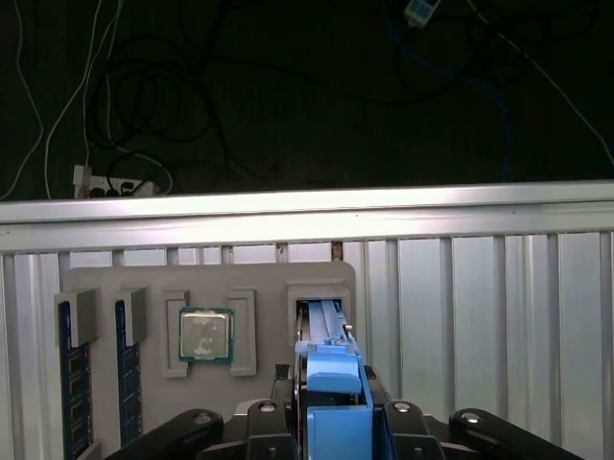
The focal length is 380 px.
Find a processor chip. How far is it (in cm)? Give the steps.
Position in the image: (205, 334)
Edge pixels: (180, 334), (231, 334)
Size in pixels = 231 - 180 = 51 px
Actual size ~ 3.5 cm
Distance from the camera = focal length * actual size / size in pixels = 380 * 3.5 / 51 = 26.1 cm
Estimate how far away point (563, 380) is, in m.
0.281
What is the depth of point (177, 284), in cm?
26.6
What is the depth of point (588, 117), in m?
1.105
